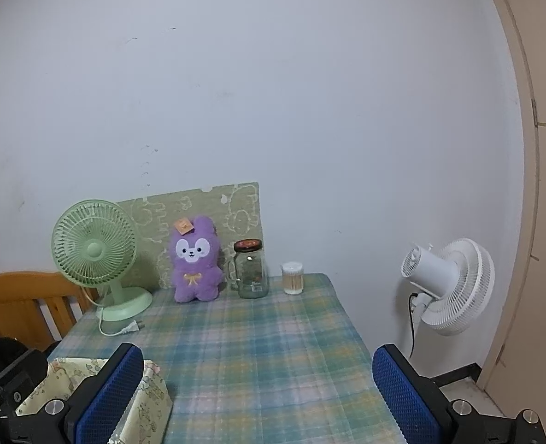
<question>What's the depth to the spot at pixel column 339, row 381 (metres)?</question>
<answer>Around 0.400 m.</answer>
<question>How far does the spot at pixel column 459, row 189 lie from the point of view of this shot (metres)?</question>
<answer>Around 0.827 m.</answer>
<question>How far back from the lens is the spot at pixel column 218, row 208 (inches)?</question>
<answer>Around 30.5 in.</answer>
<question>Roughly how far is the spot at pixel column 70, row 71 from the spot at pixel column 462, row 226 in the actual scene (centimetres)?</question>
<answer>Around 138.7 cm.</answer>
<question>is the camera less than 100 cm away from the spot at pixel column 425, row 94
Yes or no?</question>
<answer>Yes.</answer>
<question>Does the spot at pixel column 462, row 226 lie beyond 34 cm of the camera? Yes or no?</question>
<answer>Yes.</answer>
